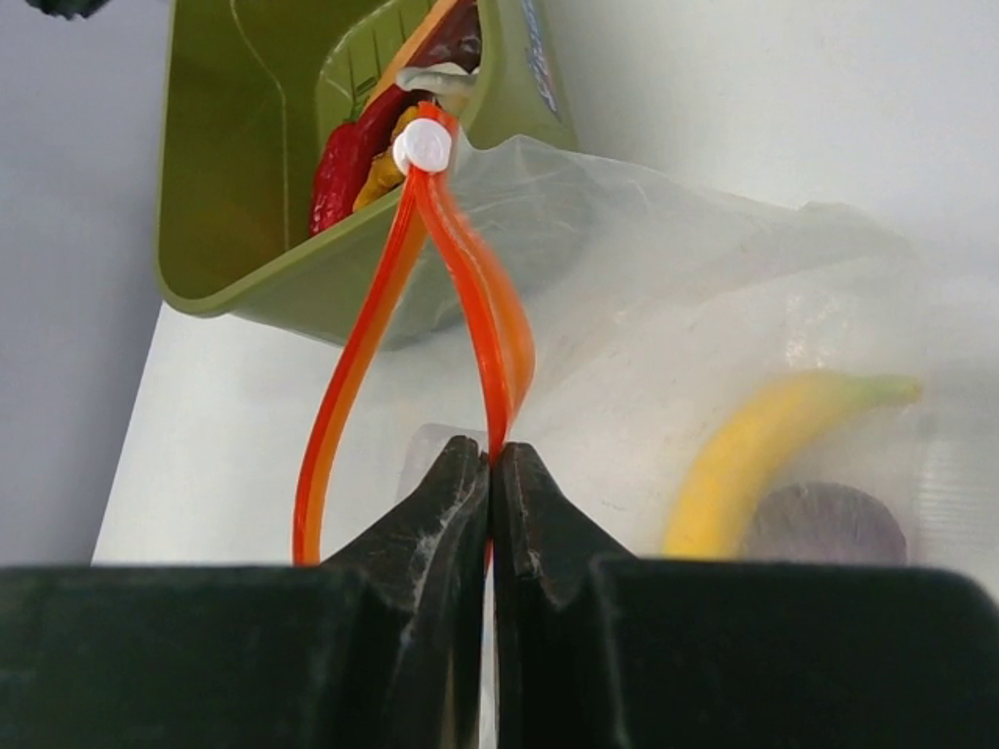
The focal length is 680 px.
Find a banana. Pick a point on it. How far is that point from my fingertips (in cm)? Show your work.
Where the fingertips would meet: pixel (490, 454), depth ≈ 14.9 cm
Banana: pixel (812, 398), depth ≈ 35.3 cm
Ahead = object depth - fingertip depth = 35.3 - 14.9 = 20.4 cm
Right of the fingertips ≈ 16.6 cm
Down from the fingertips ≈ -0.4 cm
Straight-line distance = √(ahead² + right² + down²) = √(20.4² + 16.6² + (-0.4)²) = 26.3 cm
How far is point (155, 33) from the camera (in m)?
0.732
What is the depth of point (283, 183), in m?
0.571
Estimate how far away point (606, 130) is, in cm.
48.2
